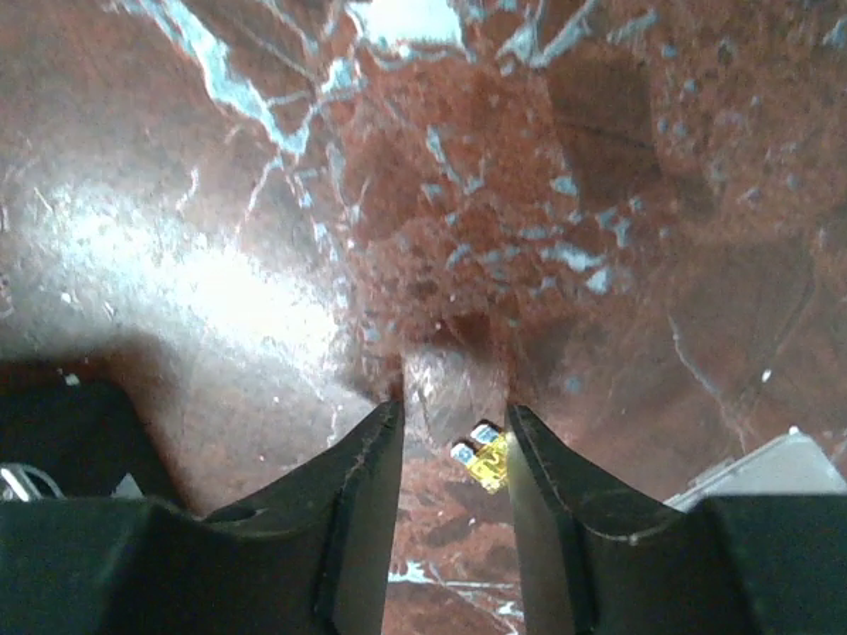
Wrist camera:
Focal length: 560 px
> Lateral offset direction of the small yellow fuse relative to the TCP: left or right?
1: left
2: right
2
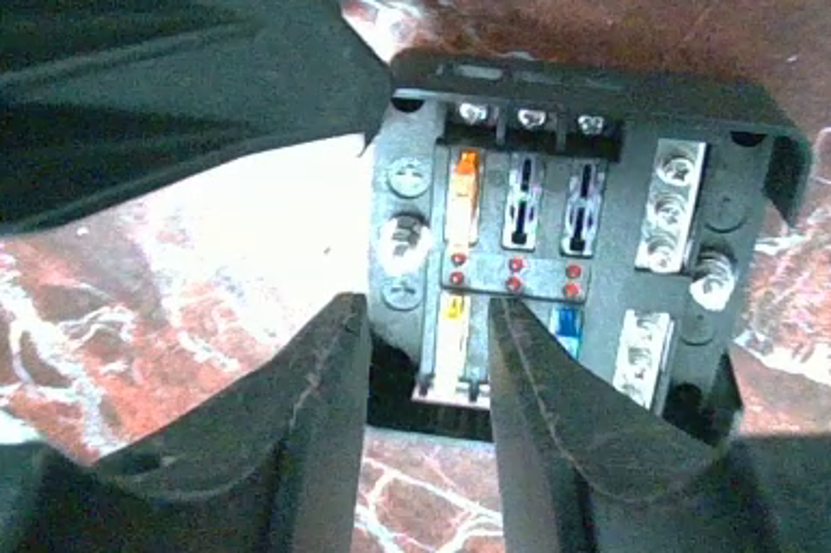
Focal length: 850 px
> Lateral offset direction of the fuse box located at (596, 197) relative to the TCP: left or right?
1: right
2: left
1
